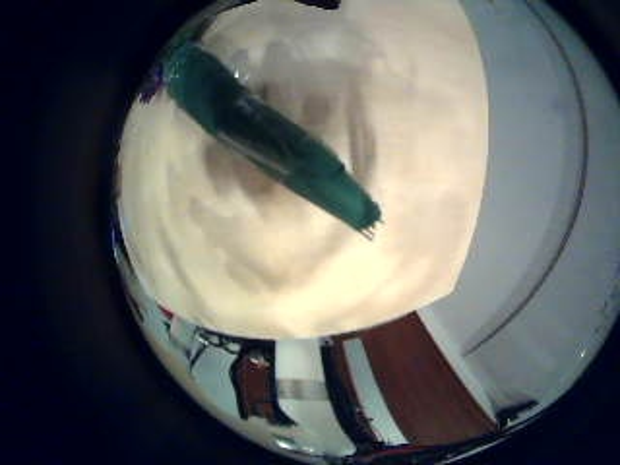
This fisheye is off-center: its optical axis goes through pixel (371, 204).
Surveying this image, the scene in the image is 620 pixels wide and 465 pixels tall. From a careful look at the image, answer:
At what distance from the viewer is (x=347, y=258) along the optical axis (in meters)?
0.15

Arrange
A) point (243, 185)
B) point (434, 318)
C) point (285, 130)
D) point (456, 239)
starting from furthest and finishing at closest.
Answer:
point (434, 318) → point (456, 239) → point (243, 185) → point (285, 130)

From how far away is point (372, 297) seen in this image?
18.4 cm

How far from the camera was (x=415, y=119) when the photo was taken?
0.12 meters

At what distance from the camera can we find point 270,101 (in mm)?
76

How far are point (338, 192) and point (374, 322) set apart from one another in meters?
0.25

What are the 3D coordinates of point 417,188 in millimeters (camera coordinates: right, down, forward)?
(44, -16, 141)

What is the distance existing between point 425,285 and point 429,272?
0.109ft

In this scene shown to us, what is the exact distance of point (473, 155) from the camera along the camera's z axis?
5.98 inches

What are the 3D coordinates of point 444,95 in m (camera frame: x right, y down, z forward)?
(0.072, -0.110, 0.115)

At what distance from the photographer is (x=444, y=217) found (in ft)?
0.56

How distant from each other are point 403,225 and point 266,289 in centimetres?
17.8

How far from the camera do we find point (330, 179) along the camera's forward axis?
84 millimetres

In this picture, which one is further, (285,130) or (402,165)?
(402,165)

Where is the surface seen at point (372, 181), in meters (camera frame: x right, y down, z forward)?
(0.000, -0.020, 0.124)

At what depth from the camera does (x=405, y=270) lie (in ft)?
0.60

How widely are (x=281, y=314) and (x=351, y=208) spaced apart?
0.20 metres

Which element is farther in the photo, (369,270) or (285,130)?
(369,270)

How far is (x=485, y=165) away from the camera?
0.17m

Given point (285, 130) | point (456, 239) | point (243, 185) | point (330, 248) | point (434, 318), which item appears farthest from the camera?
point (434, 318)

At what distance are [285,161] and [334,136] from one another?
48 millimetres

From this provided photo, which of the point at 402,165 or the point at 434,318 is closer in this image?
the point at 402,165

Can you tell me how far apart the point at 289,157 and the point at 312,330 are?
0.26 metres
